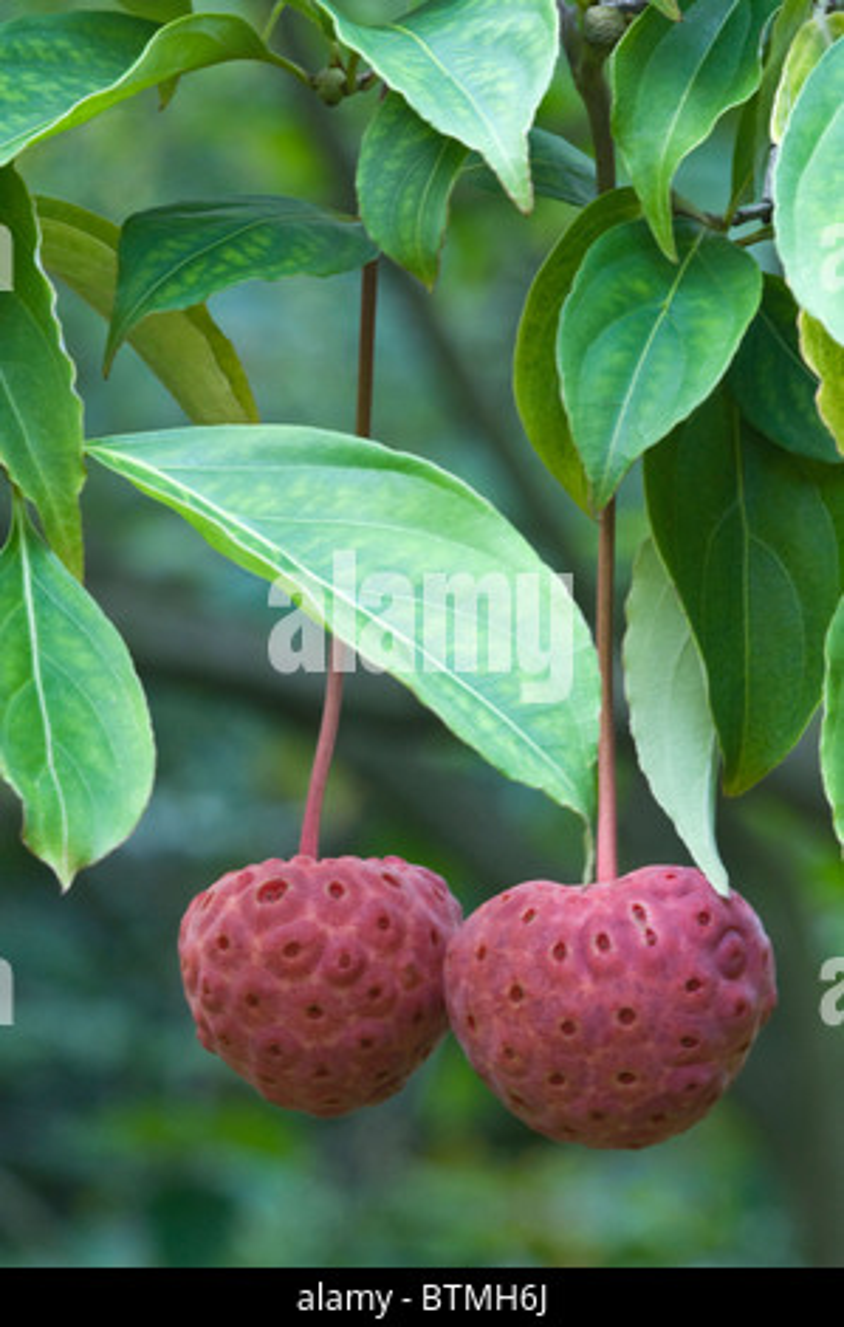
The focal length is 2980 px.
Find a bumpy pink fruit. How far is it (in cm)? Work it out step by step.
Location: (611, 1003)
Opposite edges: (453, 1020), (774, 983)
Size in the image = sqrt((774 - 453)^2 + (1020 - 983)^2) = 323 px
True size: about 2.5 cm
Depth = focal length * true size / size in the image = 2980 * 2.5 / 323 = 23.1 cm
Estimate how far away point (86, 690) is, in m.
0.216
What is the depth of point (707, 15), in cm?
23.4
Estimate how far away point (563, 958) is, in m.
0.231
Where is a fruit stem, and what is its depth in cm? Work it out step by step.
Location: (334, 645)
Opposite edges: (311, 854), (374, 261)
Size in the image = sqrt((374 - 311)^2 + (854 - 261)^2) = 596 px
True size: about 4.9 cm
Depth = focal length * true size / size in the image = 2980 * 4.9 / 596 = 24.5 cm
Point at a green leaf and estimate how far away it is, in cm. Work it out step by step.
Location: (396, 577)
Opposite edges: (103, 441), (594, 724)
Size in the image = sqrt((594 - 103)^2 + (724 - 441)^2) = 567 px
True size: about 4.0 cm
Depth = focal length * true size / size in the image = 2980 * 4.0 / 567 = 21.0 cm
